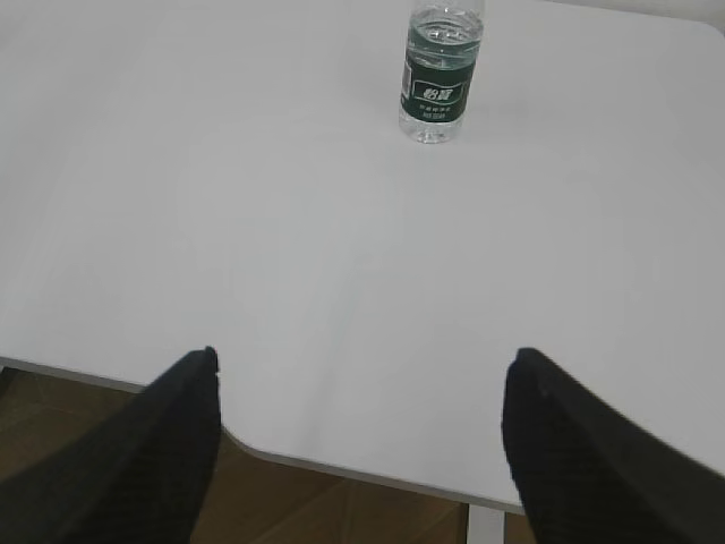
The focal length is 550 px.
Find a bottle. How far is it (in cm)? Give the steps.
Location: (446, 27)
Edge pixels: (405, 65), (471, 73)
Apparent size = sqrt((471 - 405)**2 + (73 - 65)**2) = 66 px
Real size ~ 5.5 cm
Distance = focal length * real size / apparent size = 550 * 5.5 / 66 = 45.8 cm
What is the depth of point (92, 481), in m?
0.07
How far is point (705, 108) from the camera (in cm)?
56.8
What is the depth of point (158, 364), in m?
0.37
